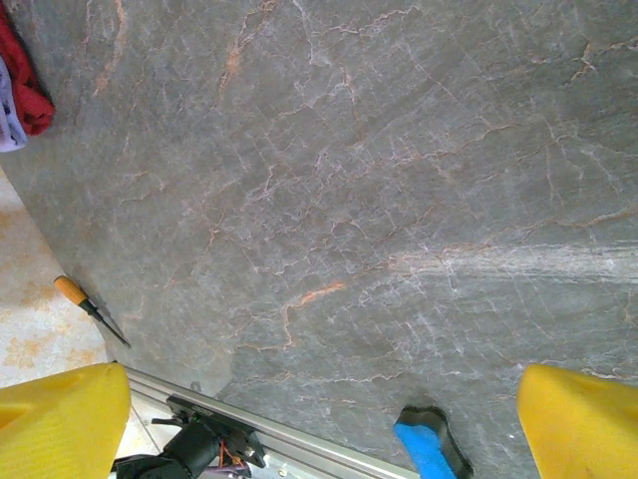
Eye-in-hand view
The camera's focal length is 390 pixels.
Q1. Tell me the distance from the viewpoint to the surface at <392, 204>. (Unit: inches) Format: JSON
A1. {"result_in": 9.1}

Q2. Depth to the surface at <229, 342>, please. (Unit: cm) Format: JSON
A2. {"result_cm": 42.4}

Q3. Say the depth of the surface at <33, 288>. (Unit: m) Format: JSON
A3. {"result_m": 0.659}

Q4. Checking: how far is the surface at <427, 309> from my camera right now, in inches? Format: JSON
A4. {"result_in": 9.9}

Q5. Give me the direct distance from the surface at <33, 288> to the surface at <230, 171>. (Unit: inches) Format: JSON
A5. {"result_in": 22.7}

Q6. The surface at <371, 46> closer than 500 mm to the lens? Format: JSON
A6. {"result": true}

